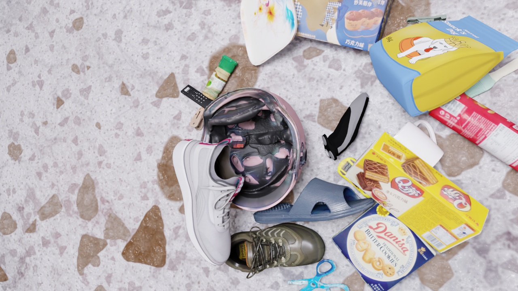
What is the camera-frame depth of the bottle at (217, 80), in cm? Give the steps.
Opposite edges: (231, 58), (207, 97)
True size parallel to the image plane ~ 11.3 cm
Size in the image = sqrt((231 - 207)**2 + (97 - 58)**2) = 46 px
Focal length ~ 370 px
Distance from the camera = focal length * true size / size in the image = 370 * 11.3 / 46 = 90.9 cm
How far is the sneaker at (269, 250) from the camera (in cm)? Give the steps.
Opposite edges: (225, 262), (323, 240)
True size parallel to the image plane ~ 21.4 cm
Size in the image = sqrt((323 - 225)**2 + (262 - 240)**2) = 100 px
Distance from the camera = focal length * true size / size in the image = 370 * 21.4 / 100 = 79.2 cm
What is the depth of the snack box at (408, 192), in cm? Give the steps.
Opposite edges: (367, 150), (475, 236)
True size parallel to the image plane ~ 25.9 cm
Size in the image = sqrt((475 - 367)**2 + (236 - 150)**2) = 138 px
Distance from the camera = focal length * true size / size in the image = 370 * 25.9 / 138 = 69.4 cm
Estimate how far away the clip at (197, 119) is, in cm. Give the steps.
Opposite edges: (201, 107), (194, 127)
True size parallel to the image plane ~ 5.5 cm
Size in the image = sqrt((201 - 194)**2 + (127 - 107)**2) = 21 px
Distance from the camera = focal length * true size / size in the image = 370 * 5.5 / 21 = 96.9 cm
